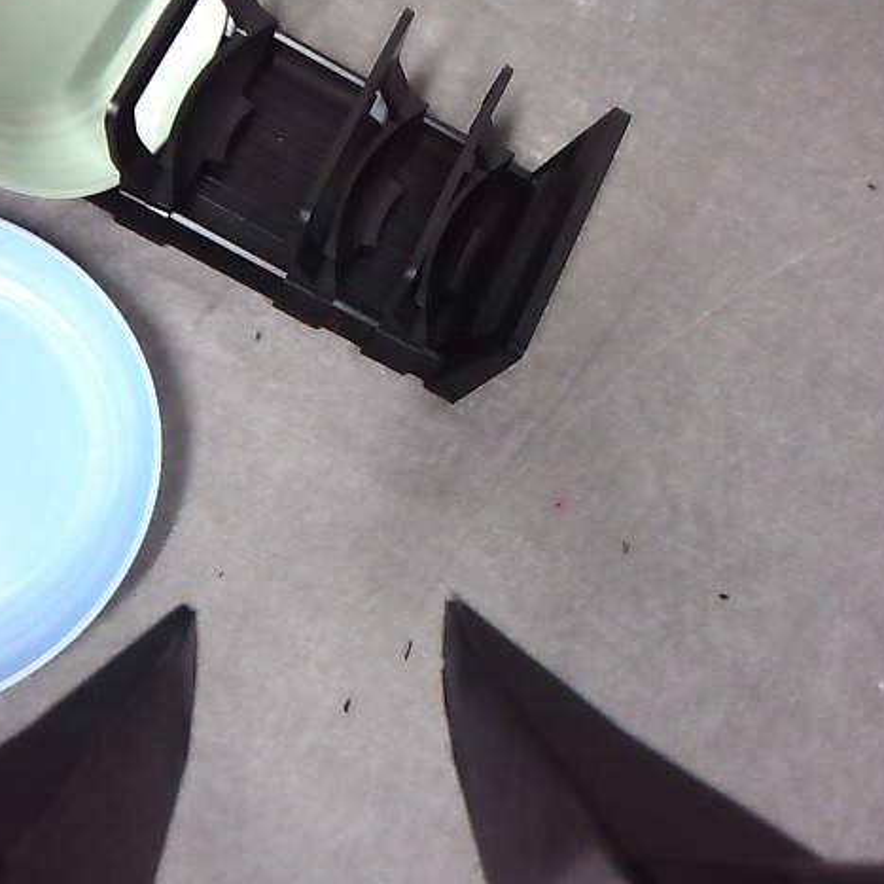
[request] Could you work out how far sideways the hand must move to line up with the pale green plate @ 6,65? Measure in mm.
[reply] 117 mm left
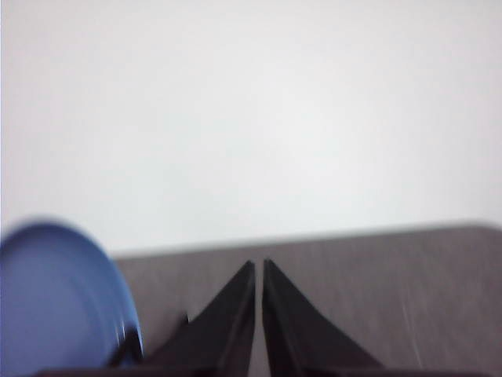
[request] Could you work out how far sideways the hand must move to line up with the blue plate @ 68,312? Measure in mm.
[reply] 180 mm left
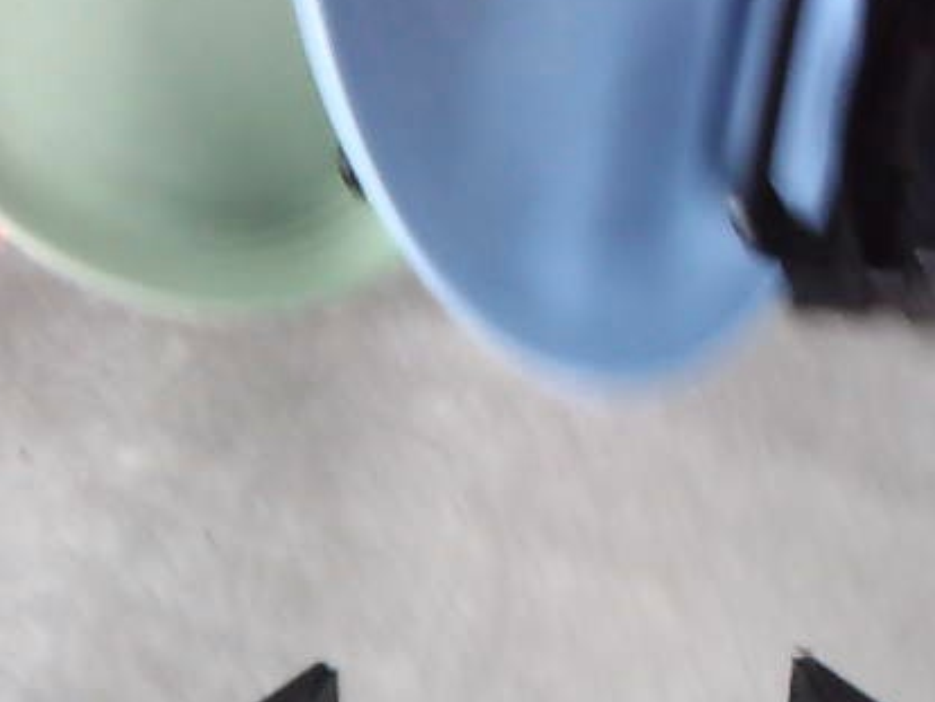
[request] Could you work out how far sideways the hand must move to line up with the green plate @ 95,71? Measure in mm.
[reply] 137 mm left
